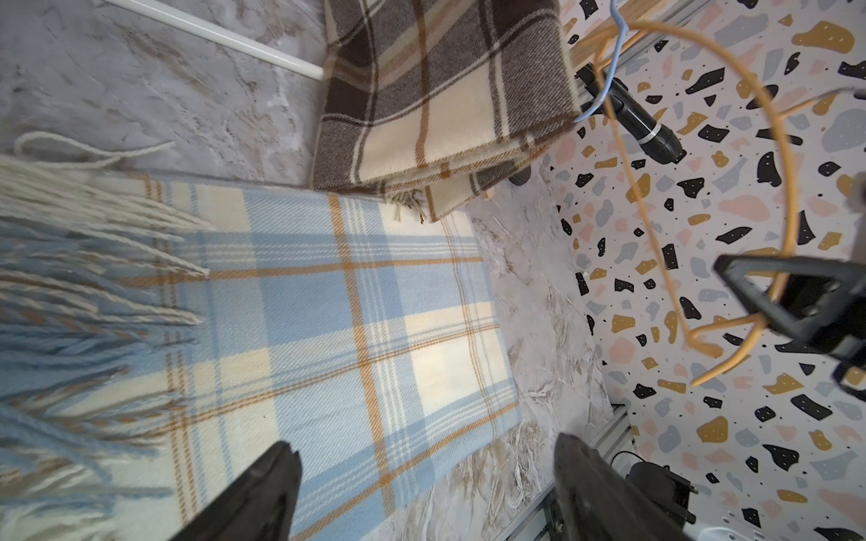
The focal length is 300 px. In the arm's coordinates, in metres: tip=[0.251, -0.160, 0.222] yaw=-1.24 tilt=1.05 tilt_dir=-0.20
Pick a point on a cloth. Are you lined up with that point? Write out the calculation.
Cloth: pixel (452, 98)
Going straight down, the gripper lands at: (262, 428)
Gap right in the picture ≈ 0.075 m
Gap up in the picture ≈ 0.253 m
Picture right, in the arm's axes = (cos(yaw), sin(yaw)) = (cos(-1.24), sin(-1.24)) = (0.325, -0.946)
Picture up, in the arm's axes = (-sin(yaw), cos(yaw)) = (0.946, 0.325)
Move = gap right × picture right + gap up × picture up = 0.075 × (0.325, -0.946) + 0.253 × (0.946, 0.325) = (0.264, 0.011) m
Goal = tip + move = (0.251, -0.160) + (0.264, 0.011) = (0.515, -0.149) m
Length of the move = √(0.264² + 0.011²) = 0.264 m
Lined up (within 0.02 m)? 0.264 ≥ 0.02, so no
